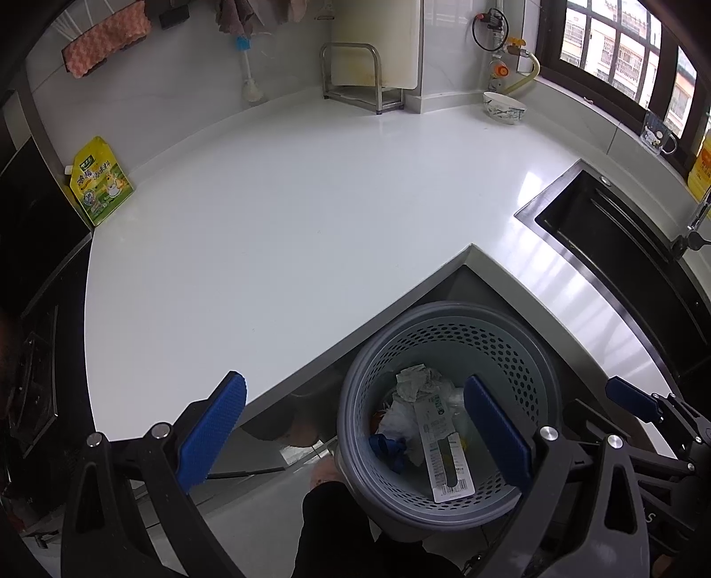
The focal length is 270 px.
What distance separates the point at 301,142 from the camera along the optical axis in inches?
17.07

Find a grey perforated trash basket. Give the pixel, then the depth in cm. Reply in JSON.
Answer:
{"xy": [525, 347], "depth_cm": 29.1}

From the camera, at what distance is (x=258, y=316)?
0.800 ft

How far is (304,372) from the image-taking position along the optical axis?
22.8cm

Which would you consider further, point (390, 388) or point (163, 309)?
point (390, 388)

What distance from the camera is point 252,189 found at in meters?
0.358

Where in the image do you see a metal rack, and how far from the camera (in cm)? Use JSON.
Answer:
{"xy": [356, 85], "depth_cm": 48.4}

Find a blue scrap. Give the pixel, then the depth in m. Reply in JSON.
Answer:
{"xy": [389, 447], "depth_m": 0.365}

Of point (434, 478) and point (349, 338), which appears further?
point (434, 478)

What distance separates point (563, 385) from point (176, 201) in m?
0.640

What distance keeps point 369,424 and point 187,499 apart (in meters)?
0.411

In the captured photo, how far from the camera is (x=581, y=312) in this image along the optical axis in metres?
0.226

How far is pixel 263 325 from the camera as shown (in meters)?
0.239

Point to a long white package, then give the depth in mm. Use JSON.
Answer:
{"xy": [445, 449], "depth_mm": 321}

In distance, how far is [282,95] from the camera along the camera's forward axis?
1.723ft

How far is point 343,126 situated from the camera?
0.462 metres

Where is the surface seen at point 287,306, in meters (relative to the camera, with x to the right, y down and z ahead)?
(-0.064, 0.007, 0.249)

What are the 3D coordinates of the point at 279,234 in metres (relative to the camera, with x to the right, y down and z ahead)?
(-0.088, -0.075, 0.301)

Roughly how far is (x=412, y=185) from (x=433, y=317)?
0.178m

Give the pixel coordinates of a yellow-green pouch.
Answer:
[100, 187]

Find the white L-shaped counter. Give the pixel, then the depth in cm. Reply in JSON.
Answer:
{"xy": [289, 222], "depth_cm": 31.0}

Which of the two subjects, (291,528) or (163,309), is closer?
(163,309)

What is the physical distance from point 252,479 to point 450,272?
99.3cm
